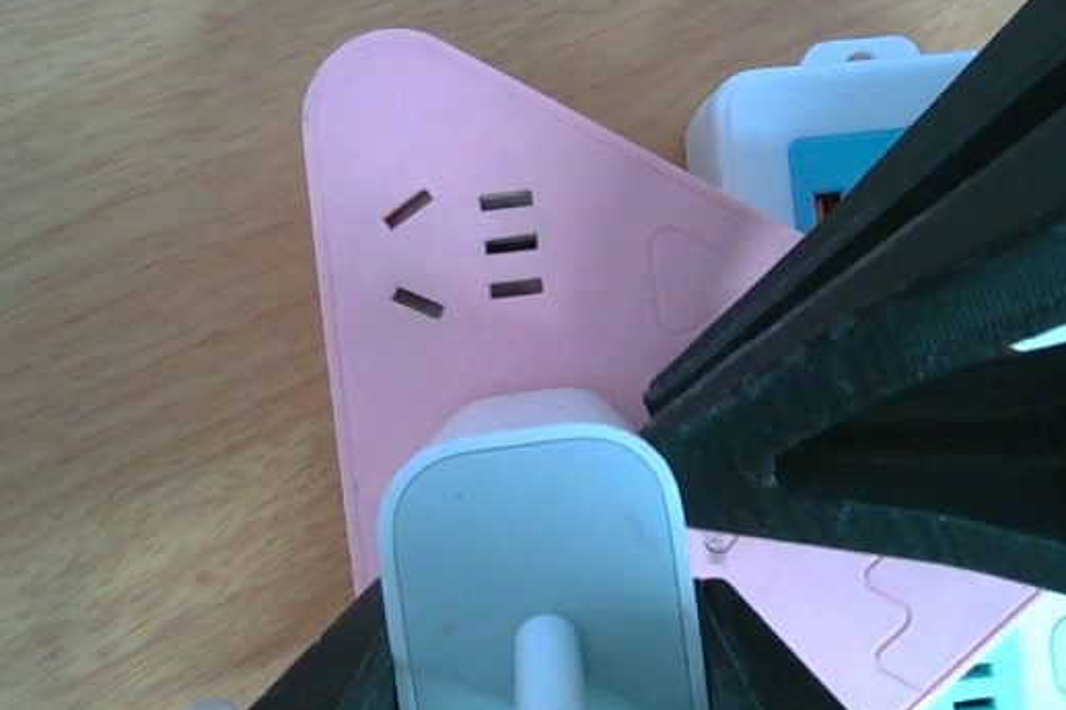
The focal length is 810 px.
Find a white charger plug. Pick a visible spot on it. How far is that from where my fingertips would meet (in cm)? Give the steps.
Where the fingertips would meet: at (556, 619), depth ≈ 9.5 cm
White charger plug: at (540, 566), depth ≈ 7.1 cm
Forward = object depth − fingertip depth = 7.1 − 9.5 = -2.4 cm
Right of the fingertips ≈ -0.2 cm
Down from the fingertips ≈ -1.3 cm
Straight-line distance = √(forward² + right² + down²) = √((-2.4)² + (-0.2)² + (-1.3)²) = 2.7 cm
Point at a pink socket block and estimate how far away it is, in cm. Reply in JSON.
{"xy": [445, 155], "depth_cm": 11.4}
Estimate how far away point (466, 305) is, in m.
0.114
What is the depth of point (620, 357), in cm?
11.3
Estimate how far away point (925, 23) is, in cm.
19.9
